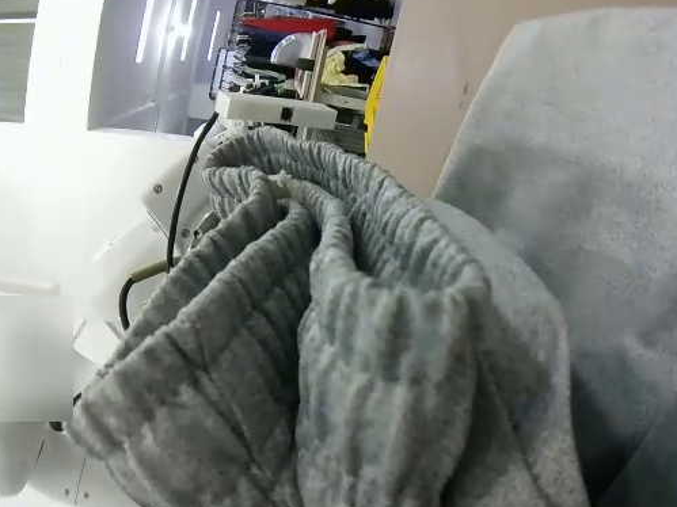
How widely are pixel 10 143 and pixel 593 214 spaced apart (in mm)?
4604

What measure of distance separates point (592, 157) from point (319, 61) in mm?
1886

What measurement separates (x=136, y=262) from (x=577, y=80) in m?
0.300

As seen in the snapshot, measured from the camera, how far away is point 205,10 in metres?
5.480

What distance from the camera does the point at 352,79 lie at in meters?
3.444

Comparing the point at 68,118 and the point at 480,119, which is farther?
the point at 68,118

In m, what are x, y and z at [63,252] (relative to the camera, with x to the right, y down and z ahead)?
(-2.511, -0.042, 4.014)

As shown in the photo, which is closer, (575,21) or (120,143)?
(575,21)

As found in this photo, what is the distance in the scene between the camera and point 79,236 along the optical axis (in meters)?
3.968

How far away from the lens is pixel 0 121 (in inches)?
144.55

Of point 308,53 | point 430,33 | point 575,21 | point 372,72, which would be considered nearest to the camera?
point 575,21

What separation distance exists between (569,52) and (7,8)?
16.001 feet

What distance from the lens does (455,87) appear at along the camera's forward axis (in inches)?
15.53

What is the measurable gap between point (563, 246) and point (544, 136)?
0.222 ft

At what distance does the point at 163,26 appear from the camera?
4.920 m

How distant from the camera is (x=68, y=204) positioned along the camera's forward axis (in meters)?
3.839

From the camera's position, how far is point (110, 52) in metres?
3.735

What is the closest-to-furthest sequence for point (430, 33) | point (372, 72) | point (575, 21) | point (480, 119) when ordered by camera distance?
point (575, 21)
point (480, 119)
point (430, 33)
point (372, 72)

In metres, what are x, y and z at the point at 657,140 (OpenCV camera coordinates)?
(0.126, -0.048, 0.164)

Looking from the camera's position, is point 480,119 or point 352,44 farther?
point 352,44

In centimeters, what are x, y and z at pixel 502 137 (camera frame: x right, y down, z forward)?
(10.2, -7.4, 29.2)

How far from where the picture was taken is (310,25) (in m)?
3.641

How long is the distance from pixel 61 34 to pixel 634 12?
4.301 m
